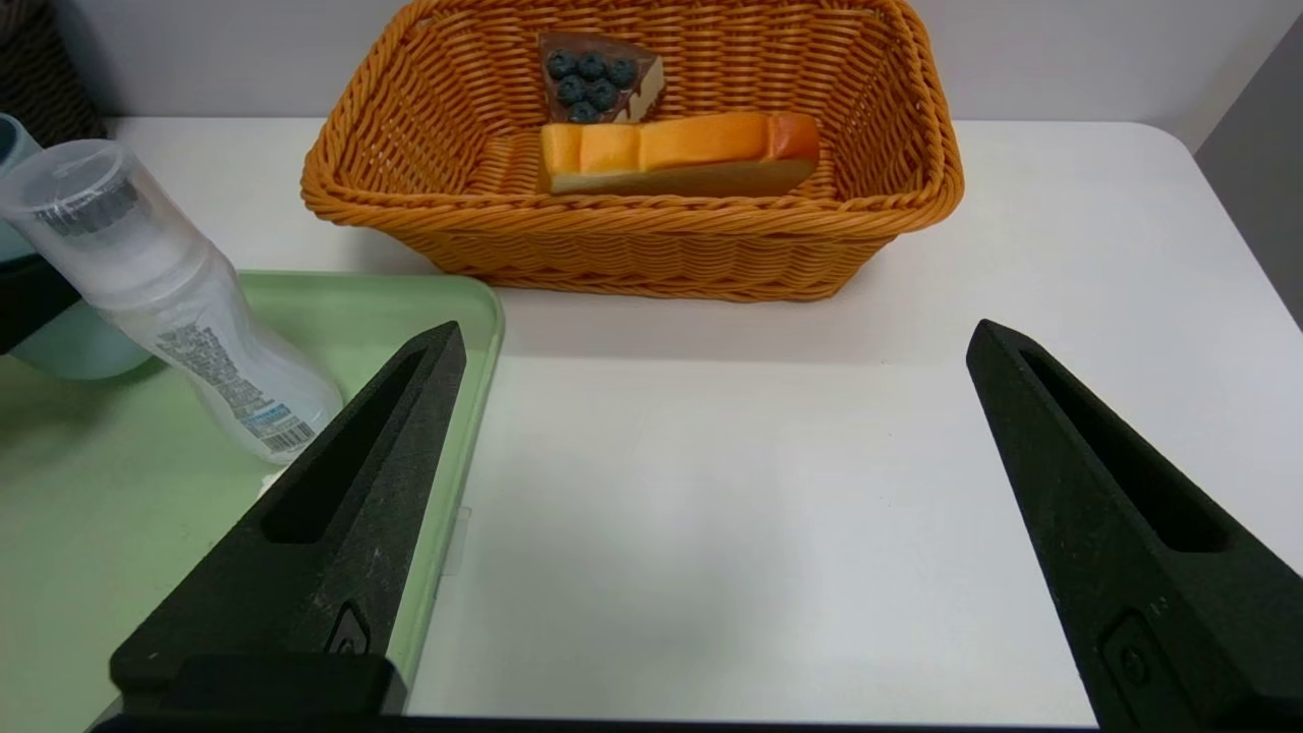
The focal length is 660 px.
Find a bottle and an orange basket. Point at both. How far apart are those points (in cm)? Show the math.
Bottle: at (88, 207), depth: about 19.3 cm
Orange basket: at (422, 159), depth: about 37.6 cm
Difference across the image: about 8.0 cm
Depth difference = 37.6 - 19.3 = 18.3 cm
Straight-line distance = sqrt(difference across the image^2 + depth difference^2) = sqrt(8.0^2 + 18.3^2) = 20.0 cm
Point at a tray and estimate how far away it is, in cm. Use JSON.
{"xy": [128, 482], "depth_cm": 30.9}
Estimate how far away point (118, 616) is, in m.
0.271
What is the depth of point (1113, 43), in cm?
40.3
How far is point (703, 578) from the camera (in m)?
0.272
